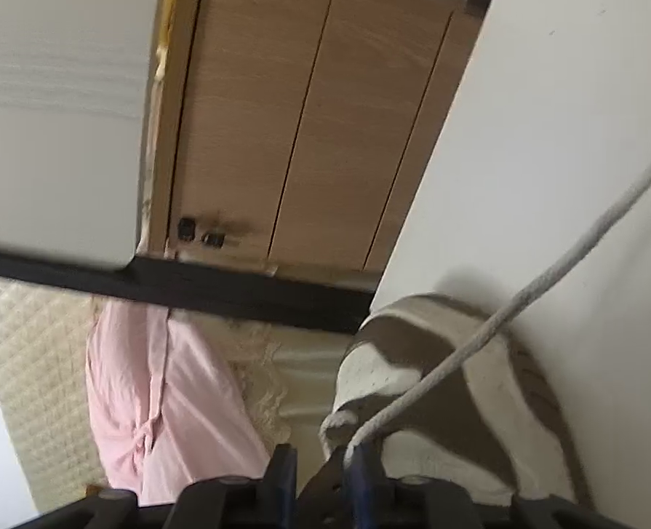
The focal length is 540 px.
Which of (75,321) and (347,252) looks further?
(75,321)

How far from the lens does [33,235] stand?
371 mm

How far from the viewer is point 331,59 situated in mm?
621

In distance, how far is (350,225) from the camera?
77.1 centimetres

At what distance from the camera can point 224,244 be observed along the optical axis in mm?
749

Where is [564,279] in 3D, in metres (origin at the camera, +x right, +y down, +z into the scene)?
(0.096, 0.004, 0.204)

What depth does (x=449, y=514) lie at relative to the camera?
79 millimetres

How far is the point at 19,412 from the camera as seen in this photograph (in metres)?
1.353

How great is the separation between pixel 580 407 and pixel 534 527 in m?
0.130

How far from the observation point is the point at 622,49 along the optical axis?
17.6 cm

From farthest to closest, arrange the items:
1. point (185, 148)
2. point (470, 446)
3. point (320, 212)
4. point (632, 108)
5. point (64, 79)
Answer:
point (320, 212) > point (185, 148) > point (64, 79) > point (632, 108) > point (470, 446)

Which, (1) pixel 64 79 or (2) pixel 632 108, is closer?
(2) pixel 632 108

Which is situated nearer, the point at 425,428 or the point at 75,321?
the point at 425,428

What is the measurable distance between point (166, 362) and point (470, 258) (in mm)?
597

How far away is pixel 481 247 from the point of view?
0.271 metres

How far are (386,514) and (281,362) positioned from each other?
0.710 meters

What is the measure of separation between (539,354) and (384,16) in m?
0.506

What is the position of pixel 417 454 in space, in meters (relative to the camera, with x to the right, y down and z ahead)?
(0.027, 0.054, 0.147)

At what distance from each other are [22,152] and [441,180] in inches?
10.94

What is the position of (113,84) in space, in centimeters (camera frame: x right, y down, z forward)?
(-12.8, -11.4, 30.5)

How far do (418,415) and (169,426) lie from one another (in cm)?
59.4

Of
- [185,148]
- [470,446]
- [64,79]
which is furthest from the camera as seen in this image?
[185,148]

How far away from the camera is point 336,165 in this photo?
70.9 centimetres
